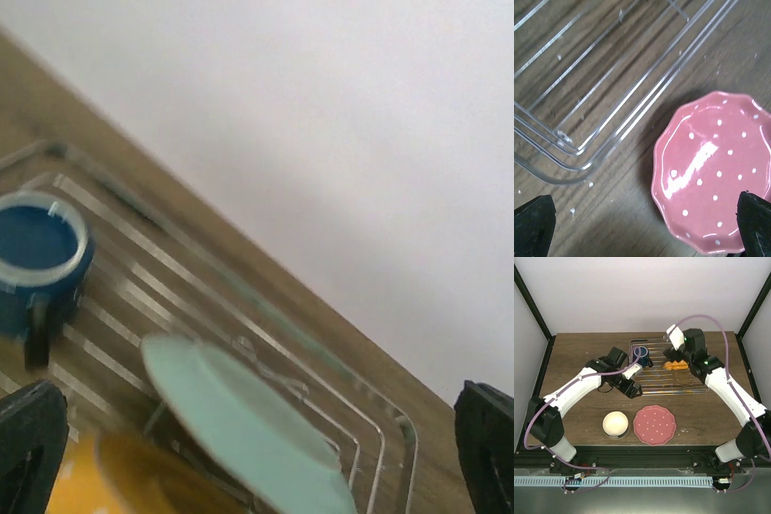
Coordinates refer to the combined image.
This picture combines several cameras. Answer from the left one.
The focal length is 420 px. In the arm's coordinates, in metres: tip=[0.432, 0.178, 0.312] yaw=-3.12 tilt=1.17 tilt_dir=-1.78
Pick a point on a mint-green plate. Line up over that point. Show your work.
Mint-green plate: pixel (245, 423)
Going straight down, the gripper lands at: (111, 495)
Error right in the picture: about 0.067 m
Error up in the picture: about 0.042 m
Picture right, in the arm's axes = (cos(yaw), sin(yaw)) = (cos(-3.12), sin(-3.12)) = (-1.000, -0.022)
Picture up, in the arm's axes = (-sin(yaw), cos(yaw)) = (0.022, -1.000)
Move = error right * picture right + error up * picture up = 0.067 * (-1.000, -0.022) + 0.042 * (0.022, -1.000) = (-0.066, -0.043) m
Goal = tip + move = (0.432, 0.178) + (-0.066, -0.043) = (0.366, 0.135) m
Distance to move = sqrt((-0.066)^2 + (-0.043)^2) = 0.079 m
Lined up already (within 0.02 m)? 0.079 >= 0.02, so no
